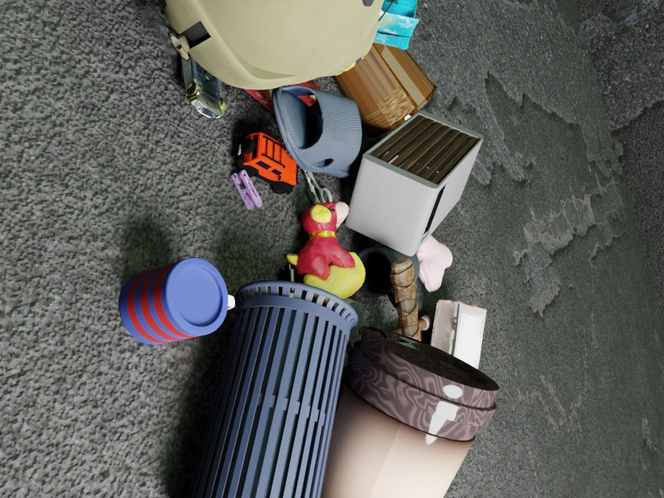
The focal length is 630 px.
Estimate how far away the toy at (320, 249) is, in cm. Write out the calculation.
Edges: (341, 201), (341, 298)
Actual size ≈ 12.8 cm
Size in pixels = 298 - 201 = 97 px
Depth = focal length * actual size / size in pixels = 630 * 12.8 / 97 = 83.1 cm
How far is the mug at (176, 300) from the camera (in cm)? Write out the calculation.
Edges: (121, 319), (226, 286)
Actual size ≈ 11.0 cm
Size in pixels = sqrt((226 - 121)^2 + (319 - 286)^2) = 110 px
Depth = focal length * actual size / size in pixels = 630 * 11.0 / 110 = 63.0 cm
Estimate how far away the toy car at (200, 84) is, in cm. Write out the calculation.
Edges: (192, 59), (204, 116)
Actual size ≈ 6.9 cm
Size in pixels = sqrt((204 - 192)^2 + (116 - 59)^2) = 58 px
Depth = focal length * actual size / size in pixels = 630 * 6.9 / 58 = 74.9 cm
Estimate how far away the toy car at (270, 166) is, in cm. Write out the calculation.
Edges: (238, 144), (297, 181)
Actual size ≈ 8.7 cm
Size in pixels = sqrt((297 - 238)^2 + (181 - 144)^2) = 70 px
Depth = focal length * actual size / size in pixels = 630 * 8.7 / 70 = 78.3 cm
